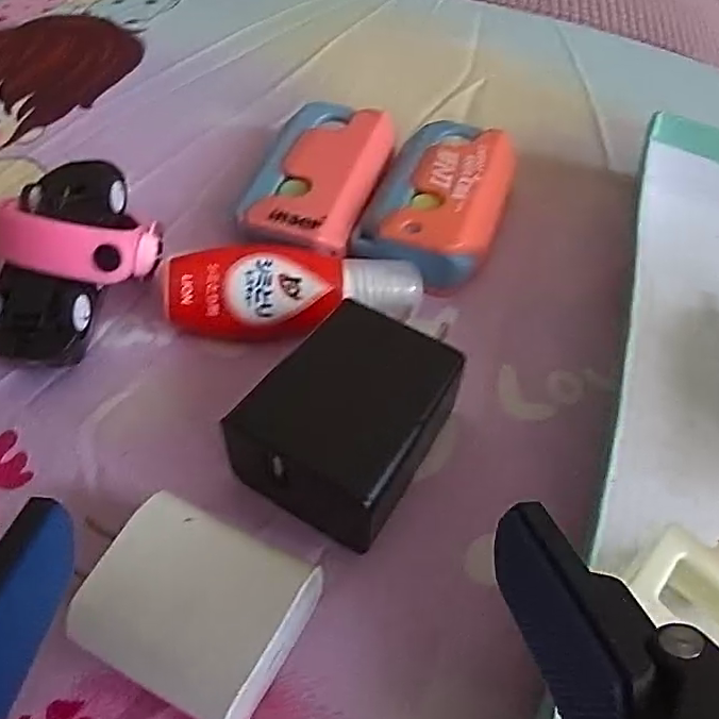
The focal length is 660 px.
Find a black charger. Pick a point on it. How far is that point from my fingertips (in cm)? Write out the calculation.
Where the fingertips would meet: pixel (284, 510), depth ≈ 12.9 cm
Black charger: pixel (334, 435), depth ≈ 14.5 cm
Forward = object depth − fingertip depth = 14.5 − 12.9 = 1.6 cm
Right of the fingertips ≈ 1.1 cm
Down from the fingertips ≈ -1.3 cm
Total distance = √(forward² + right² + down²) = √(1.6² + 1.1² + (-1.3)²) = 2.3 cm
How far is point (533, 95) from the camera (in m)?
0.264
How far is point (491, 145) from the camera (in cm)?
21.7
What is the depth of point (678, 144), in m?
0.205
